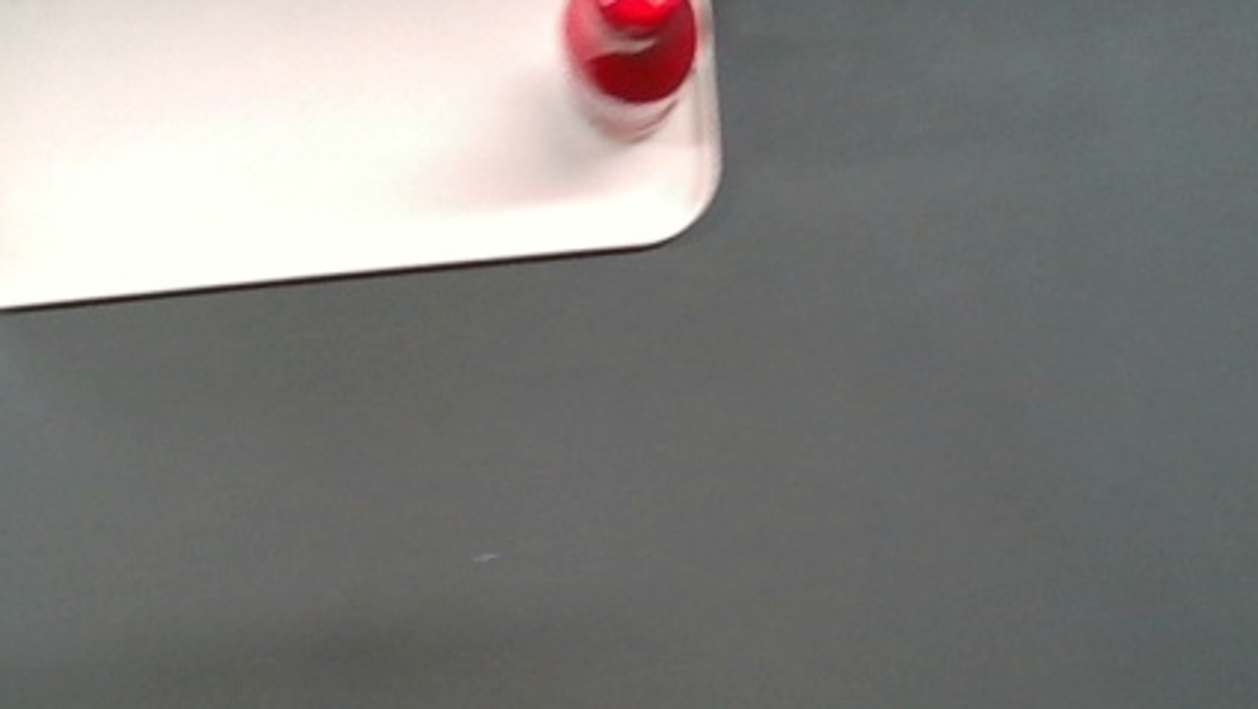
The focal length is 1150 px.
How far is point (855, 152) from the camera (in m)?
0.519
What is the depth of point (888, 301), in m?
0.531
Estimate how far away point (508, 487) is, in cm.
55.2
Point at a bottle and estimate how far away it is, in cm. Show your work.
Position in the image: (633, 28)
Opposite edges: (565, 34), (698, 34)
Span in the image = 698 − 565 = 133 px
Actual span ≈ 5.3 cm
Distance from the camera = focal length × actual span ÷ span in the image = 1150 × 5.3 ÷ 133 = 45.8 cm
